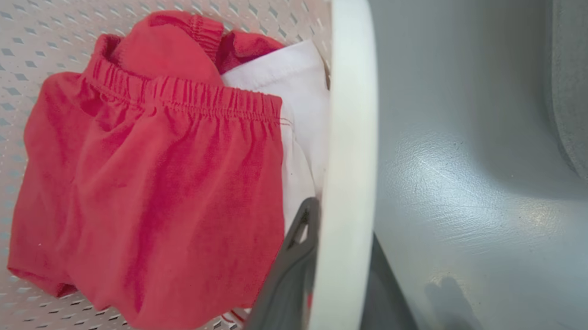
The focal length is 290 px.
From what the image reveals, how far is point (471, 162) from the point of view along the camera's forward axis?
29.7 cm

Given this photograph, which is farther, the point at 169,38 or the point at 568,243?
the point at 568,243

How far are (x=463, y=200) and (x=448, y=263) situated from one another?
0.071 metres

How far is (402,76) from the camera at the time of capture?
0.326 meters

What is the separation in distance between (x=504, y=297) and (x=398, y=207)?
145 millimetres

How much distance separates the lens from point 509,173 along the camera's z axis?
284 millimetres

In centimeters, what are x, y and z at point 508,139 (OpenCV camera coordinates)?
(22.6, -2.7, 28.6)

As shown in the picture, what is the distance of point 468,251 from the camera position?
11.57 inches

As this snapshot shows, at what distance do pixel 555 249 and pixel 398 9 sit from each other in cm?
31.1

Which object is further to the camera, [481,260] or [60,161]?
[481,260]

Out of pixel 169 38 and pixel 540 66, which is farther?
pixel 540 66

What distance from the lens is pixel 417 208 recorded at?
31.3 cm

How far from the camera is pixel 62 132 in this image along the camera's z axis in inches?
7.98

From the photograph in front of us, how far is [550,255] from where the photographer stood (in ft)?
0.874

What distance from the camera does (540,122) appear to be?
0.905 feet

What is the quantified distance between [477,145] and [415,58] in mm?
119

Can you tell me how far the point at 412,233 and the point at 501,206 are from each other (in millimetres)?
96

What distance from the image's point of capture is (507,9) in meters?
0.292

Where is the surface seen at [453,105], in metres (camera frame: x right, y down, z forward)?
(0.175, -0.066, 0.306)

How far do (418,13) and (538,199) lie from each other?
0.788 feet

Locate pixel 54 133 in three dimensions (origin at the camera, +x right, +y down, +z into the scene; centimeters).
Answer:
(-15.9, -2.1, 20.4)
